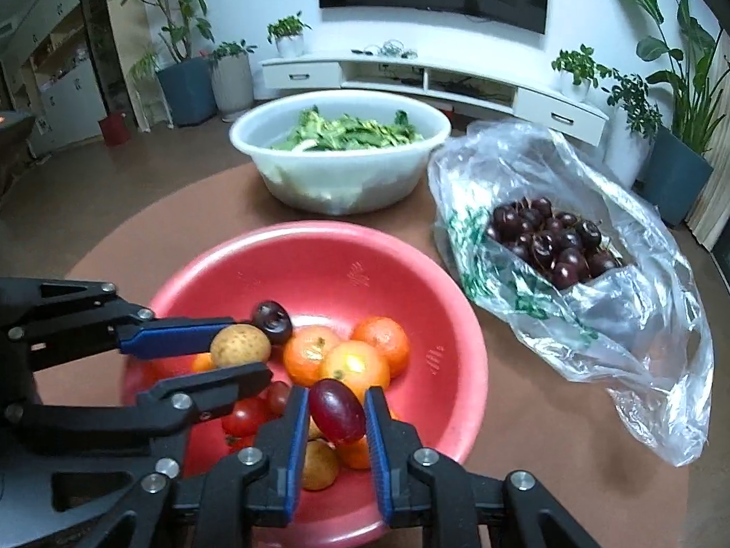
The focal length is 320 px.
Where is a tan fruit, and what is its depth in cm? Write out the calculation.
Position in the image: (239, 345)
Edge pixels: (210, 348), (269, 340)
Apparent size = sqrt((269 - 210)^2 + (348 - 340)^2) = 60 px
Physical size ≈ 2.7 cm
Distance = focal length * physical size / apparent size = 320 * 2.7 / 60 = 14.4 cm
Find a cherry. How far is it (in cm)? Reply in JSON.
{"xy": [272, 322], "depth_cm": 18.5}
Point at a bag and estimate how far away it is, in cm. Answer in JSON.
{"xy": [569, 265], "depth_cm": 19.9}
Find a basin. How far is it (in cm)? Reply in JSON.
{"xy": [339, 160], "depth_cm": 23.2}
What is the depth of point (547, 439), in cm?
16.4
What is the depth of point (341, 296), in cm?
22.5
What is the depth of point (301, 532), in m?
0.103
